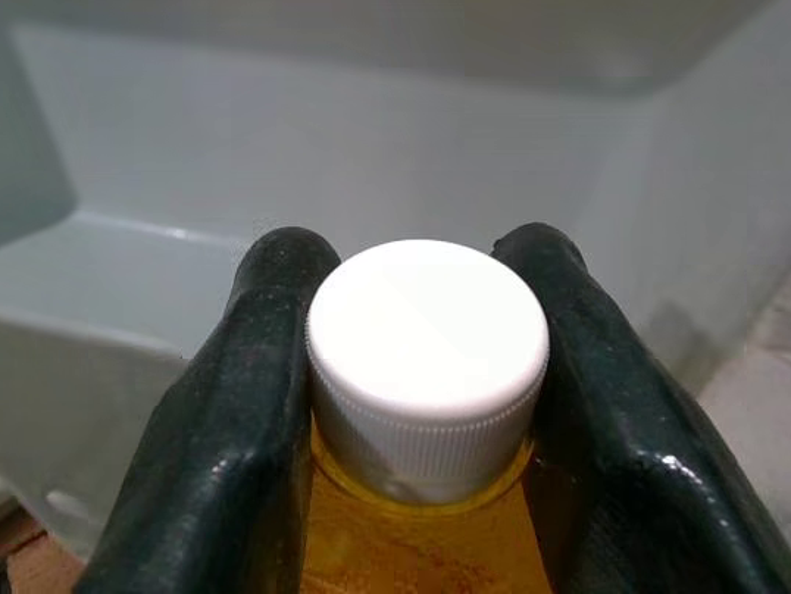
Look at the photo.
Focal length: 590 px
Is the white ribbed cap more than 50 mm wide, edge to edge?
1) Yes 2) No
2) No
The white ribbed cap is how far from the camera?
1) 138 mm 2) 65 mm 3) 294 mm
2) 65 mm
